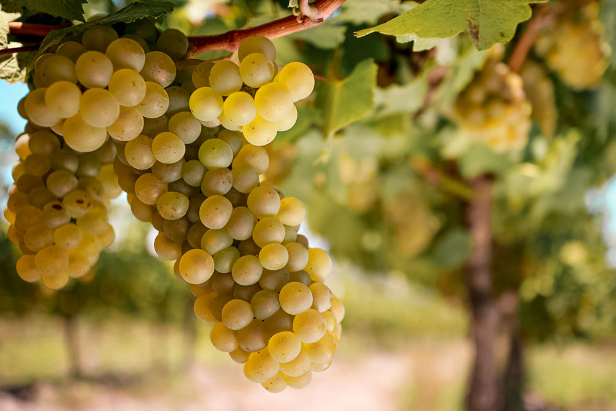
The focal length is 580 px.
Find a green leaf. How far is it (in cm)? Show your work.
Position in the image: (347, 97)
Endpoints: (323, 129), (376, 65)
Size in pixels = √((376 − 323)² + (129 − 65)²) = 83 px
Real size ≈ 4.5 cm
Depth = focal length × real size ÷ size in pixels = 580 × 4.5 ÷ 83 = 31.4 cm
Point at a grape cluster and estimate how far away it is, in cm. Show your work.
Position in the image: (204, 183)
Endpoints: (105, 26), (324, 368)
Size in pixels = √((324 − 105)² + (368 − 26)²) = 406 px
Real size ≈ 15.3 cm
Depth = focal length × real size ÷ size in pixels = 580 × 15.3 ÷ 406 = 21.9 cm
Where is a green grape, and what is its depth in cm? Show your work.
Position in the image: (82, 134)
Endpoints: (62, 126), (103, 143)
Size in pixels = √((103 − 62)² + (143 − 126)²) = 44 px
Real size ≈ 1.6 cm
Depth = focal length × real size ÷ size in pixels = 580 × 1.6 ÷ 44 = 21.1 cm
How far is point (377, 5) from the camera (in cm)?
30.7
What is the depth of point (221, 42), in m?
0.246
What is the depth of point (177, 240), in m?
0.228
